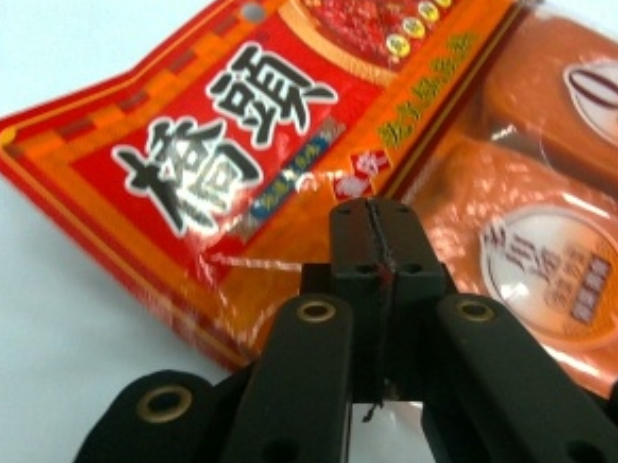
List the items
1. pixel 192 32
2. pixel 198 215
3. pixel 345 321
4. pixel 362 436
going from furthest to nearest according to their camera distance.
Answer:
pixel 192 32, pixel 198 215, pixel 362 436, pixel 345 321

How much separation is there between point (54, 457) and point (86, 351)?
0.070 feet

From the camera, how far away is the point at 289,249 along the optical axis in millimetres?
113

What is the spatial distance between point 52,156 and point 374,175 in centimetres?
8.1

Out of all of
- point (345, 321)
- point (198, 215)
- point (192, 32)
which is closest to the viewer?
point (345, 321)

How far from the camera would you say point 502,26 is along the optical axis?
0.491 feet

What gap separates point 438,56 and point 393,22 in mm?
21

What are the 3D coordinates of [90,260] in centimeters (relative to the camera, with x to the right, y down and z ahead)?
(-5.3, 0.7, 11.4)

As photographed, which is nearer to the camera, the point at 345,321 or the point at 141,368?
the point at 345,321

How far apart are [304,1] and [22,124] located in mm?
93

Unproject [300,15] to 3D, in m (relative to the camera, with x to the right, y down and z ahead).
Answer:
(-0.003, -0.071, 0.149)

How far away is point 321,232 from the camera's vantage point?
111mm

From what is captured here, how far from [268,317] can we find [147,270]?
30mm

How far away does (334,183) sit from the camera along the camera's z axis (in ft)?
0.398

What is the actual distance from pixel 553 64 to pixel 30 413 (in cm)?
16.5

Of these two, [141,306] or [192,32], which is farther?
[192,32]

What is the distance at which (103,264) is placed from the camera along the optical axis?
10.5cm

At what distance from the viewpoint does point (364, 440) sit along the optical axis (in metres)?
0.092

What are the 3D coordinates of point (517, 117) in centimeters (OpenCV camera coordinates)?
(5.9, -3.2, 12.7)

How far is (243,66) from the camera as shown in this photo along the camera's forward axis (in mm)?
138

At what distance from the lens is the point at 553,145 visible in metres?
0.122

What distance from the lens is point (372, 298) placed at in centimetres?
7.3
